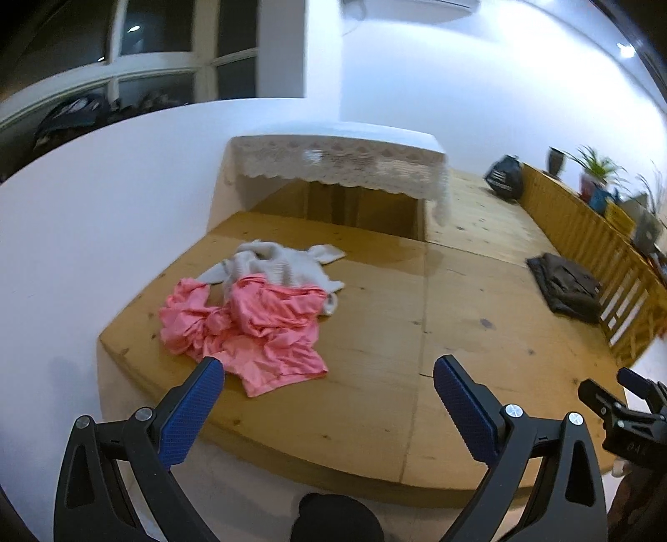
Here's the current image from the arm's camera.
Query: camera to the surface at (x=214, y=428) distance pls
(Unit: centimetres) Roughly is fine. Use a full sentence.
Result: The estimated depth of the surface at (x=214, y=428) from the camera is 34 centimetres.
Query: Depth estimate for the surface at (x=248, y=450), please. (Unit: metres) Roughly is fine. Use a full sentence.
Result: The surface at (x=248, y=450) appears at a camera distance of 0.34 metres.
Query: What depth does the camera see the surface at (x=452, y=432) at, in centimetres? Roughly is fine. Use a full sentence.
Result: The depth of the surface at (x=452, y=432) is 32 centimetres.
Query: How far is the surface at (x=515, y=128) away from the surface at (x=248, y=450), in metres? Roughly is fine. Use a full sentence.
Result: From the surface at (x=515, y=128) to the surface at (x=248, y=450) it is 2.29 metres.
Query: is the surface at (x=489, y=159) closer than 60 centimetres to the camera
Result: no
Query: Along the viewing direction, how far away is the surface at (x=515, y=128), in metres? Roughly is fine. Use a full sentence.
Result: Looking through the camera, the surface at (x=515, y=128) is about 1.28 metres away.
